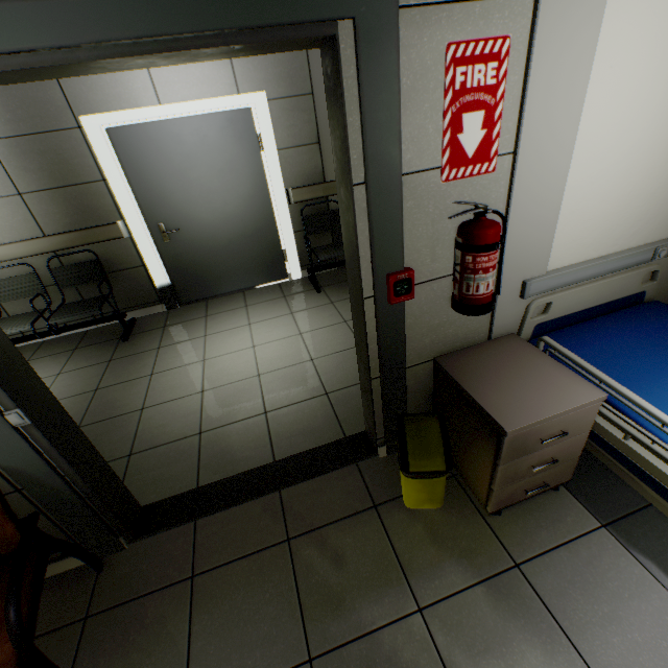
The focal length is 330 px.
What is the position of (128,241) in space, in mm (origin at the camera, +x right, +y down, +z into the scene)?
(-2436, -1097, 3967)

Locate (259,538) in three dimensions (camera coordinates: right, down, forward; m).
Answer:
(-0.41, 1.11, 1.81)

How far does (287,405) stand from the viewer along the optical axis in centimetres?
265

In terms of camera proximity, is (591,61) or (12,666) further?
(591,61)

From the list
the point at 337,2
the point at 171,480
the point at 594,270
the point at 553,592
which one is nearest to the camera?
the point at 337,2

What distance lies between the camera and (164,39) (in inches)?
37.0

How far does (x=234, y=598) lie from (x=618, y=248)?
2.72 m

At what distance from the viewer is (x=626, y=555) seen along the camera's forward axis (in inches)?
60.2

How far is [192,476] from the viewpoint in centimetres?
220

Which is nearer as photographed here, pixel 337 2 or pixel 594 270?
pixel 337 2

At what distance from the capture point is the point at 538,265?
1734mm

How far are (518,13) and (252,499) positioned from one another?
254 centimetres

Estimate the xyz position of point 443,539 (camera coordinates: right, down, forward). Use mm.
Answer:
(552, 1037, 1689)

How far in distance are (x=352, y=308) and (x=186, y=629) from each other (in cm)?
168

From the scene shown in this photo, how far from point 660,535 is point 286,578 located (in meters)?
1.79

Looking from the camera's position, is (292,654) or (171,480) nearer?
(292,654)

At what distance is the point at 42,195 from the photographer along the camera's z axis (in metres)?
3.53

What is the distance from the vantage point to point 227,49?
3.34 feet

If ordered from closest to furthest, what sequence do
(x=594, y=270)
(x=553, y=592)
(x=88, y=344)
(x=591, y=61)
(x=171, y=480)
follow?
(x=591, y=61), (x=553, y=592), (x=594, y=270), (x=171, y=480), (x=88, y=344)

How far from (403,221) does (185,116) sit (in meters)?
3.38

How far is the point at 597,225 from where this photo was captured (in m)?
1.75

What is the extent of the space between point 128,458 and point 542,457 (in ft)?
8.56

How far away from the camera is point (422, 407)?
2.05 m
